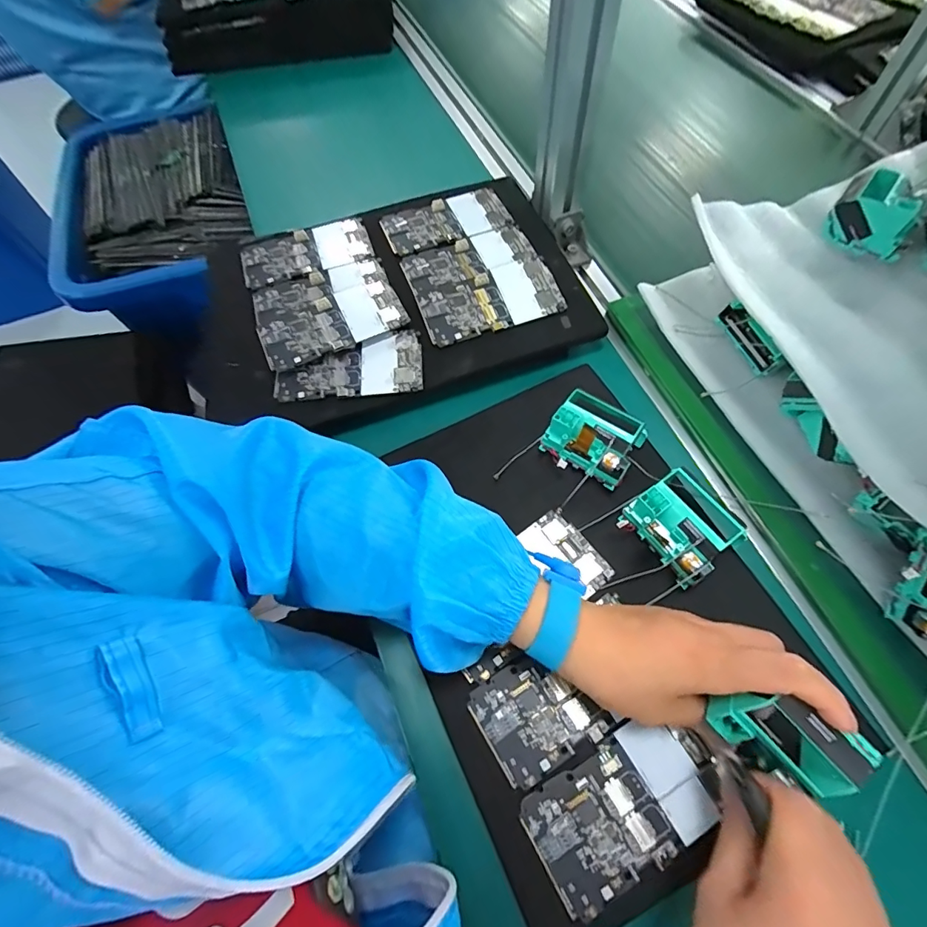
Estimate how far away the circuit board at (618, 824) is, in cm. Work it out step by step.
Opposite edges: (542, 865), (703, 756)
Physical span ≈ 12.0 cm
Apparent span = √((703 - 542)² + (865 - 756)²) = 194 px
Focal length ≈ 470 px
Depth = focal length × physical span / apparent span = 470 × 12.0 / 194 = 29.1 cm
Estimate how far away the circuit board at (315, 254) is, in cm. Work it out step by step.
Opposite edges: (242, 268), (367, 233)
Physical span ≈ 13.5 cm
Apparent span = √((367 - 242)² + (268 - 233)²) = 130 px
Depth = focal length × physical span / apparent span = 470 × 13.5 / 130 = 48.8 cm
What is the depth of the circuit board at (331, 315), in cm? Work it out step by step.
Opposite edges: (258, 337), (394, 292)
Physical span ≈ 13.6 cm
Apparent span = √((394 - 258)² + (337 - 292)²) = 143 px
Depth = focal length × physical span / apparent span = 470 × 13.6 / 143 = 44.7 cm
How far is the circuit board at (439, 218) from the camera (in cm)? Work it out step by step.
Opposite edges: (387, 240), (503, 203)
Physical span ≈ 12.9 cm
Apparent span = √((503 - 387)² + (240 - 203)²) = 122 px
Depth = focal length × physical span / apparent span = 470 × 12.9 / 122 = 49.7 cm
